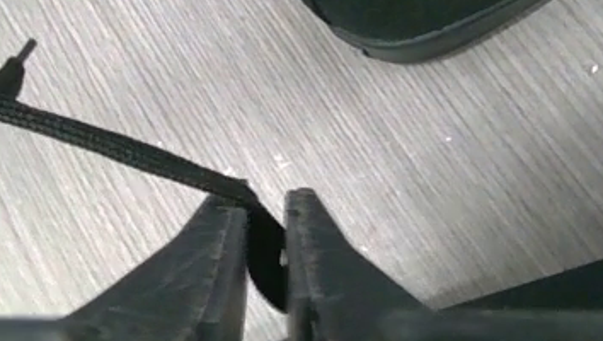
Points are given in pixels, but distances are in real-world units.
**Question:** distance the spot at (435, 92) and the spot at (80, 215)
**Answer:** around 15.7 centimetres

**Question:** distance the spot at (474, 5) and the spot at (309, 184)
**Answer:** around 9.1 centimetres

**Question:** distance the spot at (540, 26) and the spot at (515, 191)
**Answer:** around 5.7 centimetres

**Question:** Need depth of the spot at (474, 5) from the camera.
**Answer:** around 22.5 centimetres

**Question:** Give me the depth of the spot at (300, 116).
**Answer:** around 27.9 centimetres

